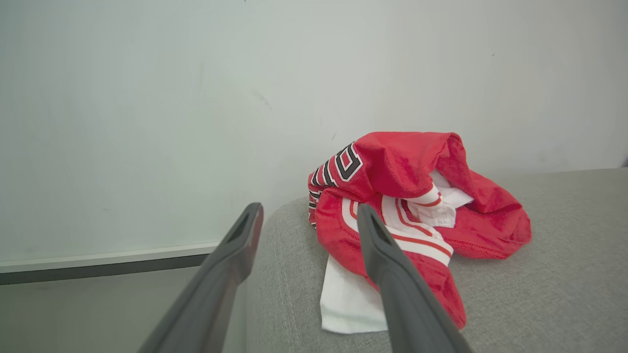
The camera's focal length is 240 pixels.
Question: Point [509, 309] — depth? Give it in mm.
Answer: Roughly 169 mm.

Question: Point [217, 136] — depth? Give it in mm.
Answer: Roughly 491 mm.

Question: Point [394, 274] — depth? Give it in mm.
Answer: Roughly 75 mm.

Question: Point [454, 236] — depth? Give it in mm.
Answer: Roughly 200 mm.

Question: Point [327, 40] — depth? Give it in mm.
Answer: Roughly 448 mm.

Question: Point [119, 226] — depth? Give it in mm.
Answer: Roughly 537 mm.

